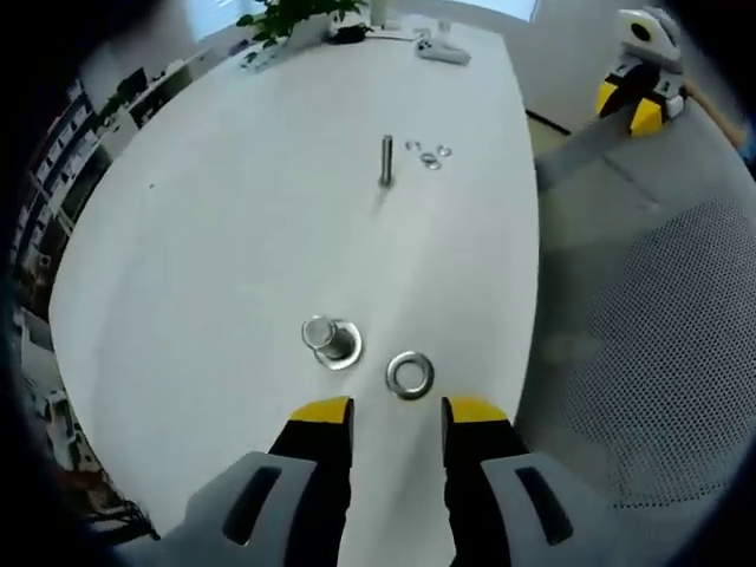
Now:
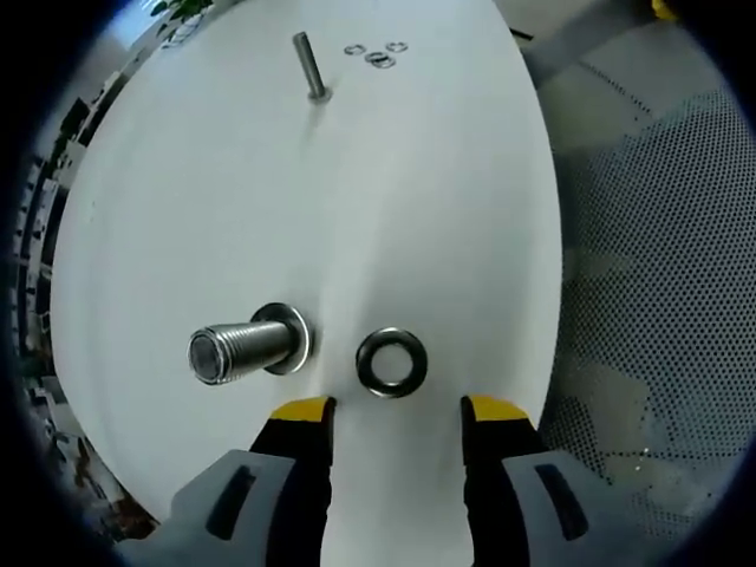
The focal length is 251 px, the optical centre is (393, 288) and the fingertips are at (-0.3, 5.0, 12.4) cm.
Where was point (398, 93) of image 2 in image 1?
[441, 193]
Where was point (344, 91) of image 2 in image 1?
[404, 181]
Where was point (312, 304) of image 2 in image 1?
[363, 324]
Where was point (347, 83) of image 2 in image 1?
[407, 175]
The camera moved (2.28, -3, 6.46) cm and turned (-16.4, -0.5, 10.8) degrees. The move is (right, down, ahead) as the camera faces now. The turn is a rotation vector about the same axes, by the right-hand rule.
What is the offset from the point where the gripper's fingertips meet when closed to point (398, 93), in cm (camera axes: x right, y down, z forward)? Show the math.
Same point in image 1: (441, 193)
Lens distortion: too large to triangulate
Depth ≈ 14.3 cm
Right of the camera ≈ 0.4 cm
Down from the camera ≈ -14.2 cm
Offset = (right, down, depth) - fingertips = (0.4, -14.2, 14.3) - (-0.3, 5.0, 12.4) = (0.7, -19.2, 1.9) cm
Would the fingertips close on that exact spot? no
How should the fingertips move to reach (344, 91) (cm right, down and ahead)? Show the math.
Same point in image 1: (404, 181)
Lens distortion: too large to triangulate
Depth ≈ 14.4 cm
Right of the camera ≈ -3.7 cm
Down from the camera ≈ -14.9 cm
Offset = (right, down, depth) - fingertips = (-3.7, -14.9, 14.4) - (-0.3, 5.0, 12.4) = (-3.4, -19.9, 2.0) cm
Would the fingertips close on that exact spot? no
